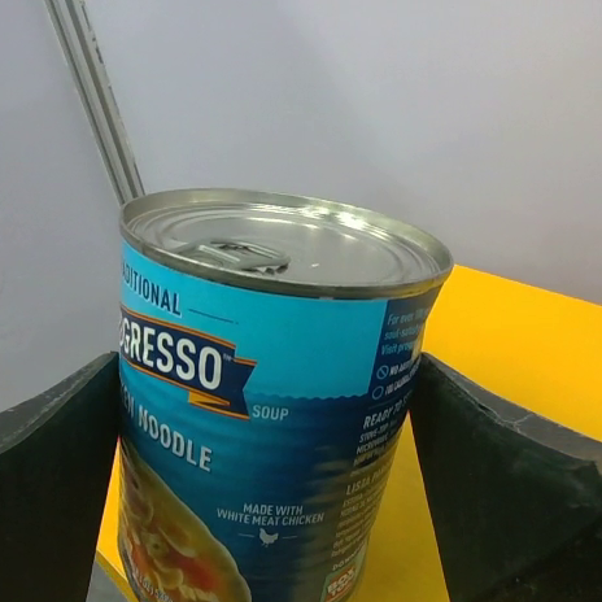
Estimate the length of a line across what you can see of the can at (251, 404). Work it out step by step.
Actual span ~ 6.7 cm
Endpoints: (124, 403), (407, 406)
Span in the image = sqrt((407 - 124)**2 + (406 - 403)**2) = 283 px
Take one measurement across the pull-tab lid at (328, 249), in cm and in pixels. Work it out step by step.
Actual span ~ 7.9 cm
Endpoints: (121, 224), (452, 265)
Span in the image = sqrt((452 - 121)**2 + (265 - 224)**2) = 334 px
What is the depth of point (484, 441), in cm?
9.5
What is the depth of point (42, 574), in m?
0.092
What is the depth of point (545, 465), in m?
0.074
